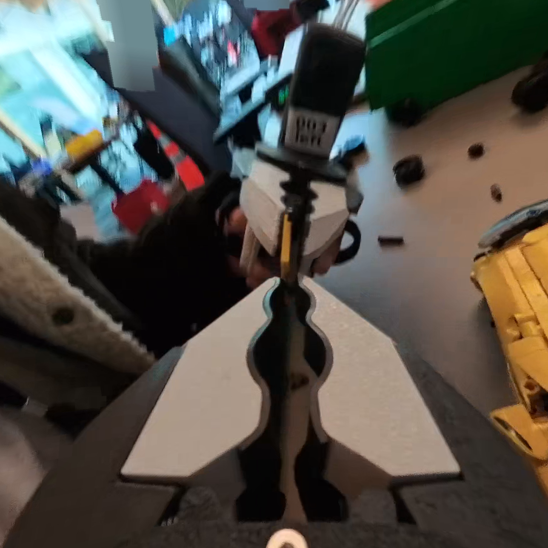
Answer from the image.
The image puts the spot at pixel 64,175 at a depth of 343.0 centimeters.
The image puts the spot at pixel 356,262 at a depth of 32.6 centimeters.
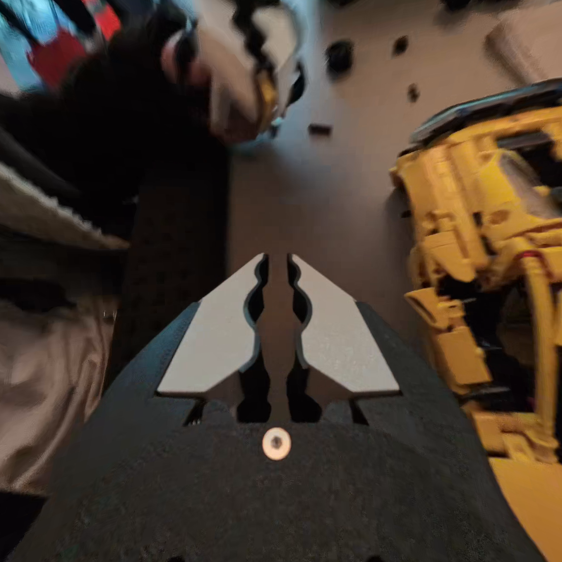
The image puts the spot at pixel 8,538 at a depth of 14.4 centimeters.
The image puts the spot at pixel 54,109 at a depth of 24.4 centimeters.
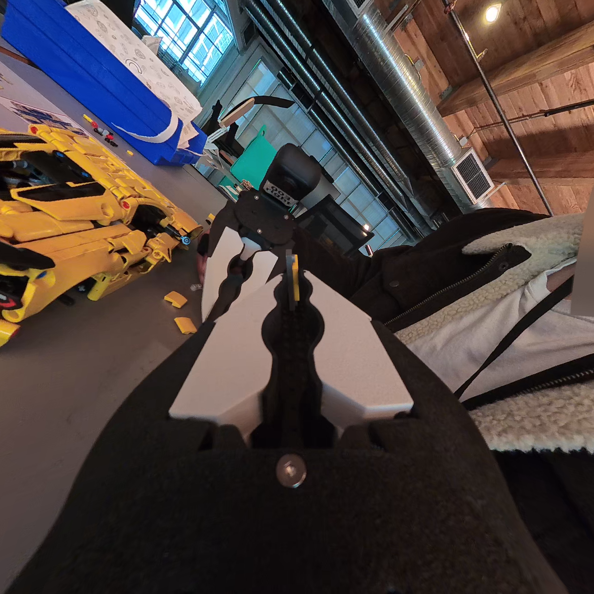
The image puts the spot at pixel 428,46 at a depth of 321.1 centimeters.
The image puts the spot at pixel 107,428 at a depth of 6.0 centimeters.
